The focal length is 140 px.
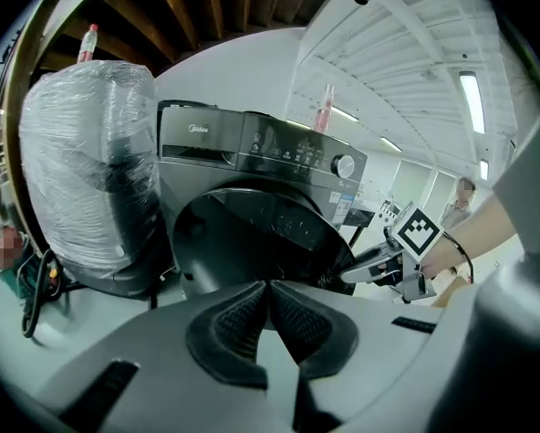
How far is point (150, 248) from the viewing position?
58.2cm

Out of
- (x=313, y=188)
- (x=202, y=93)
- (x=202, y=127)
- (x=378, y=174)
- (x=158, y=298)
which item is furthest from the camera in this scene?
(x=378, y=174)

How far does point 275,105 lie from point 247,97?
0.334 m

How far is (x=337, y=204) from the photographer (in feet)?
1.358

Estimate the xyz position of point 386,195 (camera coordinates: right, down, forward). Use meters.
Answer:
(4.777, -0.868, 4.692)

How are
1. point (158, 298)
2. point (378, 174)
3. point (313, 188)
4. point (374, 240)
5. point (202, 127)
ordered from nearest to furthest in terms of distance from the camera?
point (202, 127) → point (313, 188) → point (158, 298) → point (374, 240) → point (378, 174)

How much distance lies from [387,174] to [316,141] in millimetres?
6417

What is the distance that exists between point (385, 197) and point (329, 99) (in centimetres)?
624.4

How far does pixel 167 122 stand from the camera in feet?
0.795

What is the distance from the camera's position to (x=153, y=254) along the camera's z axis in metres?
0.593

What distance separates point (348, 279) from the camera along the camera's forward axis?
0.709ft

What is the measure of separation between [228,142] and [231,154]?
1.12 inches

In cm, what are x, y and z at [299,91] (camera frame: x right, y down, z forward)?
(82.9, -330.8, 287.2)

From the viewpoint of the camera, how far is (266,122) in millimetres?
280

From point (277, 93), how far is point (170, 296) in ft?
6.956

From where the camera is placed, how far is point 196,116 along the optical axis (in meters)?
0.249

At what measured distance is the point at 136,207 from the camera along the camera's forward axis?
1.532 feet

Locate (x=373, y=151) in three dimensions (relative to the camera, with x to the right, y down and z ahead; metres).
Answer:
(4.289, -2.667, 4.625)

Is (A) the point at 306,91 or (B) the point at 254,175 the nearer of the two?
(B) the point at 254,175

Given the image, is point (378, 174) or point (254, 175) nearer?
point (254, 175)

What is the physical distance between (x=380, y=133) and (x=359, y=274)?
5523 millimetres

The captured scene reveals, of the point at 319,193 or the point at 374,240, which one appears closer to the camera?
the point at 319,193

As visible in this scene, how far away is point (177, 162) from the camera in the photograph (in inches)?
11.33
